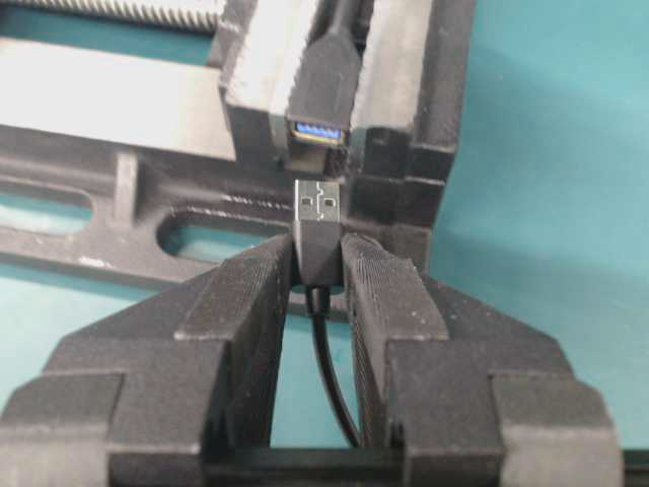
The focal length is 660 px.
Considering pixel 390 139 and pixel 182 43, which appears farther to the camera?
pixel 182 43

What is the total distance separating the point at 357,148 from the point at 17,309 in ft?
0.369

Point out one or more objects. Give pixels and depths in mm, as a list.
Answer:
- fixed female connector (319, 126): 179 mm

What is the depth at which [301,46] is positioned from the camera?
189 millimetres

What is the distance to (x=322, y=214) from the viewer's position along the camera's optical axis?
16.9 cm

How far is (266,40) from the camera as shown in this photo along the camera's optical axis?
0.188 m

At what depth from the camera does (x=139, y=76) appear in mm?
208

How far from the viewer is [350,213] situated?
0.215 metres

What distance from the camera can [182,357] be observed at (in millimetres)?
85

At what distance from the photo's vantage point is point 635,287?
0.234 m

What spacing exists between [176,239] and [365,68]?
3.23 inches

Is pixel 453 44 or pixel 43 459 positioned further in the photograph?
pixel 453 44

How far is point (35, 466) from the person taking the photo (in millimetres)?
69

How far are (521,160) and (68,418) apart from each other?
0.703 ft

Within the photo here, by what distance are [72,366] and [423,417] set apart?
4.4 cm

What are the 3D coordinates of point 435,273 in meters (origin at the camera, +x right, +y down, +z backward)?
(0.039, 0.007, -0.225)

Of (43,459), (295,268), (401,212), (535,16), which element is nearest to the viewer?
(43,459)

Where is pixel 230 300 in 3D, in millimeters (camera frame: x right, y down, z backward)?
(-15, 8, -107)
